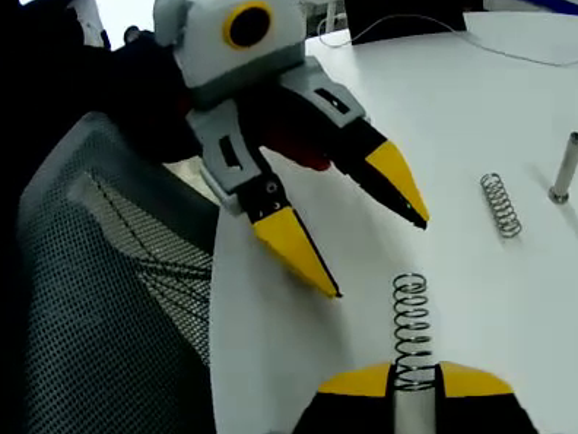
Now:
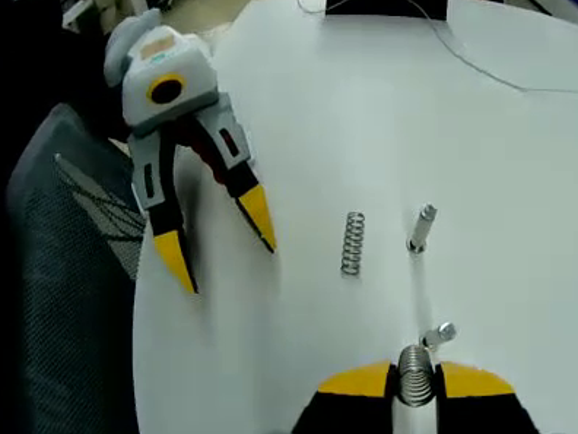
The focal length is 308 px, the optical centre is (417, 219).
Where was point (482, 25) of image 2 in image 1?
[501, 26]
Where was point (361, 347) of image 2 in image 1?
[554, 308]
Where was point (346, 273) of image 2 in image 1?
[505, 237]
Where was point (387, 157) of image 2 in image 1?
[487, 130]
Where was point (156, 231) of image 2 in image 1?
[255, 216]
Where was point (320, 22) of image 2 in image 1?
[351, 52]
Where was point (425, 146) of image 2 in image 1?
[516, 117]
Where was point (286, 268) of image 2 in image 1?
[431, 249]
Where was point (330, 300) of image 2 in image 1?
[499, 268]
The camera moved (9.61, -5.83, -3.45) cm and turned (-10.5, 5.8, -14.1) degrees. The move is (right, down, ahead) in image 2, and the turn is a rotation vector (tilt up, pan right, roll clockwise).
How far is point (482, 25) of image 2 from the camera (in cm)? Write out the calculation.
In image 1: (501, 26)
Lens distortion: too large to triangulate
Depth by eye ≈ 51.3 cm
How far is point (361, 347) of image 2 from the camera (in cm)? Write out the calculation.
In image 1: (554, 308)
Lens distortion: too large to triangulate
Depth by eye ≈ 21.7 cm
